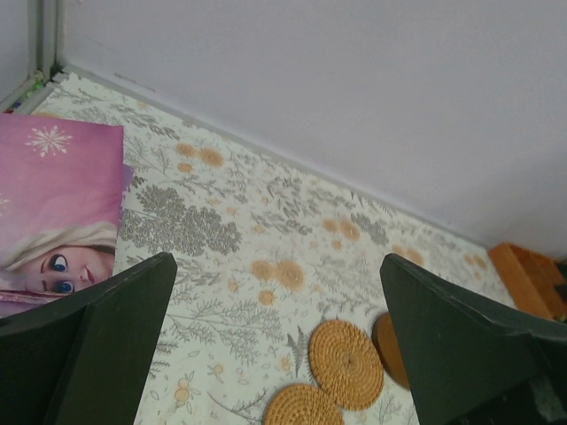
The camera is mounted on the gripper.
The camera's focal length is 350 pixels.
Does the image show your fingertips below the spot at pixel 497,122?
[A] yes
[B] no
A
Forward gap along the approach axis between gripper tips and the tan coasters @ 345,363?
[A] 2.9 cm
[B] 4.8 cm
B
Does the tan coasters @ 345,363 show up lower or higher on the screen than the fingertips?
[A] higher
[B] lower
B
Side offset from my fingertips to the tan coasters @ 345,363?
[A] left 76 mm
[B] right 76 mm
B
